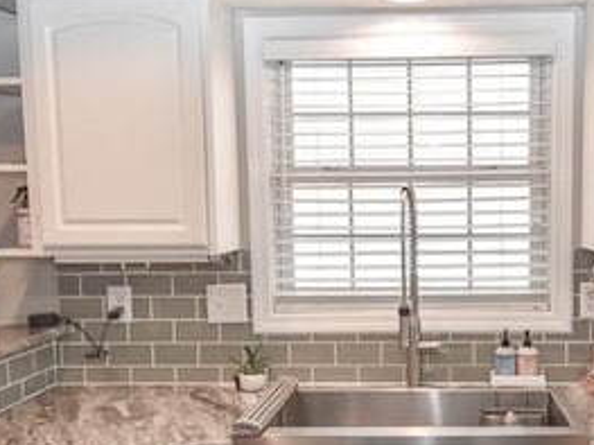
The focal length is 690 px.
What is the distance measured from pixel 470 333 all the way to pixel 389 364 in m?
0.29

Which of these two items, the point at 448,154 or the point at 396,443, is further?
the point at 448,154

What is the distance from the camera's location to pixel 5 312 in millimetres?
2489

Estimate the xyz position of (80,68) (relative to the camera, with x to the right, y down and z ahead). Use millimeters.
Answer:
(-587, -424, 2086)

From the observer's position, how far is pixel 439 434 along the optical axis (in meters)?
1.68

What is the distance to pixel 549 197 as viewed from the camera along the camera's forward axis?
2190mm

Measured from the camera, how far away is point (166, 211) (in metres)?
2.07

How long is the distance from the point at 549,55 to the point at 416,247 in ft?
2.47

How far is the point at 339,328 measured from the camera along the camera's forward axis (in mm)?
2290

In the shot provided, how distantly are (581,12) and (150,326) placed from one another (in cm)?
174

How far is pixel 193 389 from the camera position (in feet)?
7.66

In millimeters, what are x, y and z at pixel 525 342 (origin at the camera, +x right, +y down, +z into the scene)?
(738, 386, 2119)

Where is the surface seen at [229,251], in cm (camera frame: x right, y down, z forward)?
(-19, 9, 217)

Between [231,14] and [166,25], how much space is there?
31cm

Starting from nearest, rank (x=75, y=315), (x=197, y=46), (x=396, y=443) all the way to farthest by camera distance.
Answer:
1. (x=396, y=443)
2. (x=197, y=46)
3. (x=75, y=315)

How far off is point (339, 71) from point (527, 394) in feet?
3.99

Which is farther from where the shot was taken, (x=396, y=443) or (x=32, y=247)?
(x=32, y=247)

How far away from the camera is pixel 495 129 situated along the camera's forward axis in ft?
7.33

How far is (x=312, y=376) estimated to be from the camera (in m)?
2.31

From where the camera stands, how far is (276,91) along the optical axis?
92.8 inches

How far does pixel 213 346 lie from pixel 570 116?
4.60 ft

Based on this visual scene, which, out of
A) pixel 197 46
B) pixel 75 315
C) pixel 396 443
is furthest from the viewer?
pixel 75 315
